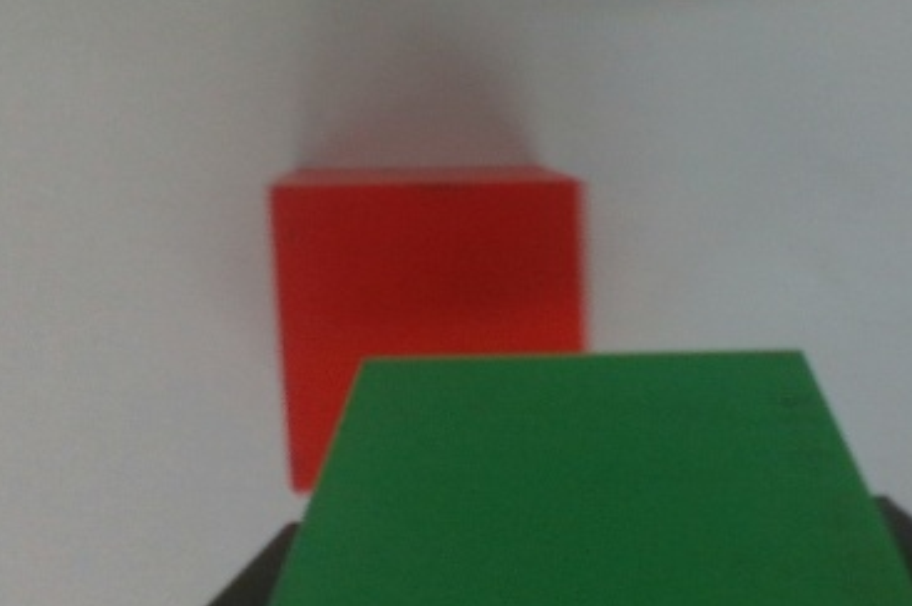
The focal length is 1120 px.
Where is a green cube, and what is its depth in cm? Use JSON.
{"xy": [597, 584], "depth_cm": 9.2}
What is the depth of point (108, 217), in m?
0.213
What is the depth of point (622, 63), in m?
0.217
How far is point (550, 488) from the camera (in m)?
0.106
